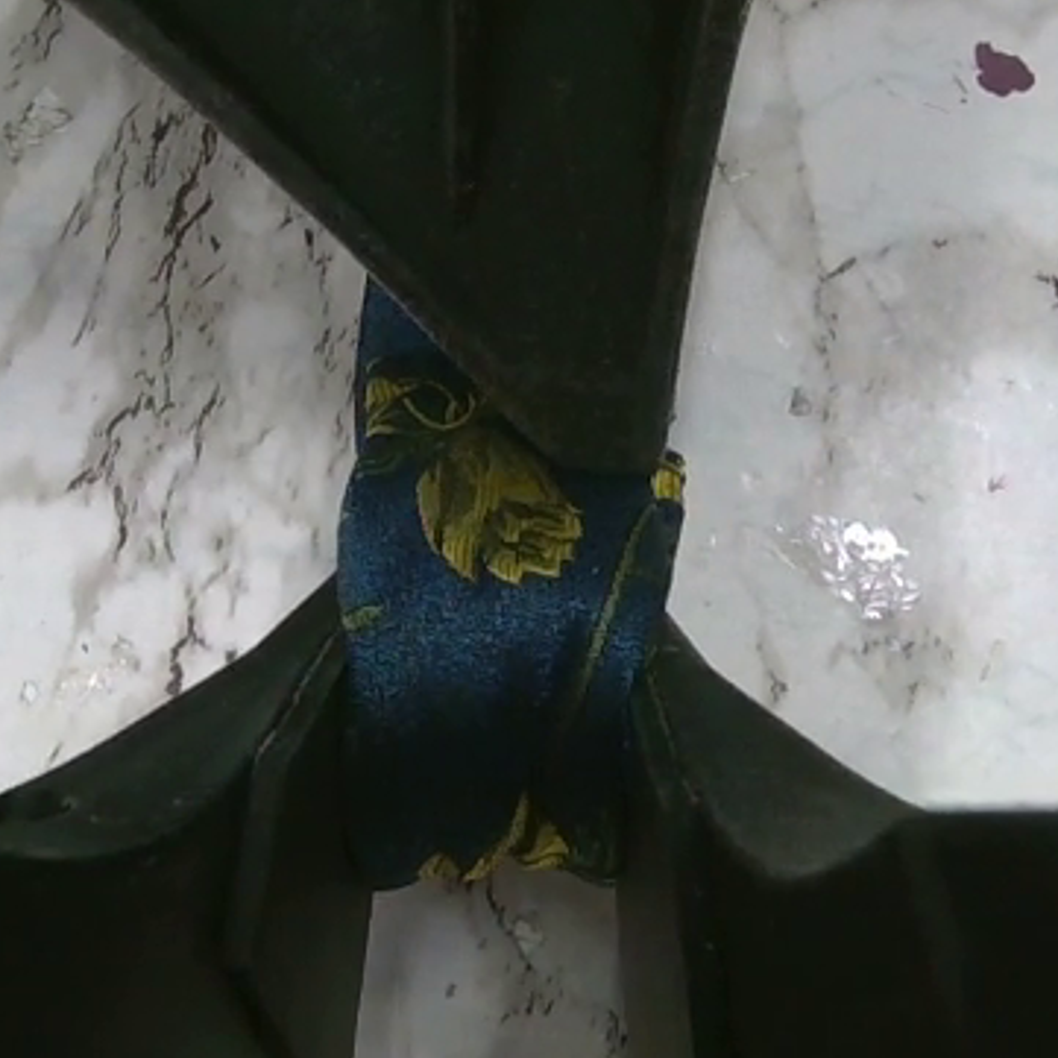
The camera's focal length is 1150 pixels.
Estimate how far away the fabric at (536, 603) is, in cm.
11.7
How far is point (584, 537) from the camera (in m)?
0.117
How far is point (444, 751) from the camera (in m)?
0.112
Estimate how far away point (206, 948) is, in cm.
7.1
